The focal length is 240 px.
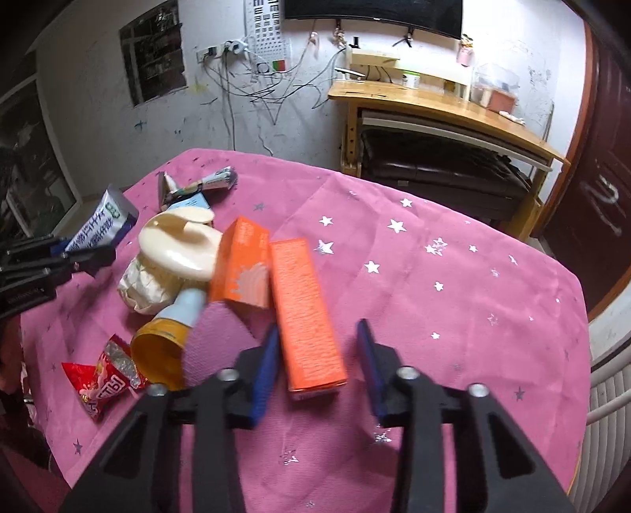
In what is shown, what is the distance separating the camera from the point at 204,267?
0.429 feet

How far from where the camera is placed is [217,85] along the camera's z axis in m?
1.117

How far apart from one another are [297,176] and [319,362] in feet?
0.658

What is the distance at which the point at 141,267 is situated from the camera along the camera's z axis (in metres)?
0.121

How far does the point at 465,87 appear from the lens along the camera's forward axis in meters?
0.927

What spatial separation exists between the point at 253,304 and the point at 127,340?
0.106m

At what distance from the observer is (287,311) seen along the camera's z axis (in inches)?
4.53

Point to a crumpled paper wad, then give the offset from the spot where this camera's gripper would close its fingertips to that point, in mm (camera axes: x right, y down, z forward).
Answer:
(142, 288), offset (-105, -25, -12)

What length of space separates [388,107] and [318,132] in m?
0.795

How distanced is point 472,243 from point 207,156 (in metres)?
0.348

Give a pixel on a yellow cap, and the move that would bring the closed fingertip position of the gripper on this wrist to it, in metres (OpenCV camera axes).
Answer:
[166,343], offset (-0.072, -0.002, -0.036)

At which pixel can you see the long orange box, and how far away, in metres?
[306, 316], 0.114 metres

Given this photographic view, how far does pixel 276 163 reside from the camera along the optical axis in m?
0.265

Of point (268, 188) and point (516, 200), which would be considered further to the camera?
point (516, 200)

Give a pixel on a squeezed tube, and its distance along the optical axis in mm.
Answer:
[213, 182], 203 mm

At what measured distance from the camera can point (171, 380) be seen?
0.103m

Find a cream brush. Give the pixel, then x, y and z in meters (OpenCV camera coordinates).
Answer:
(178, 249), at (-0.084, -0.012, 0.129)

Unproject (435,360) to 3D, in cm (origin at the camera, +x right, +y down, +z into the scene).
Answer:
(6.8, 5.2, 11.9)

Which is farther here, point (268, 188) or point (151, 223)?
point (268, 188)

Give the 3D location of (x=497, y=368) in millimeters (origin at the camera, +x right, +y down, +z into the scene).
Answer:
(112, 61, 109)

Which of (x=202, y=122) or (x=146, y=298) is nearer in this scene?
(x=146, y=298)

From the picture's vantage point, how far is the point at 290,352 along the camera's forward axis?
0.102 m

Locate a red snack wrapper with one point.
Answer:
[103, 383]
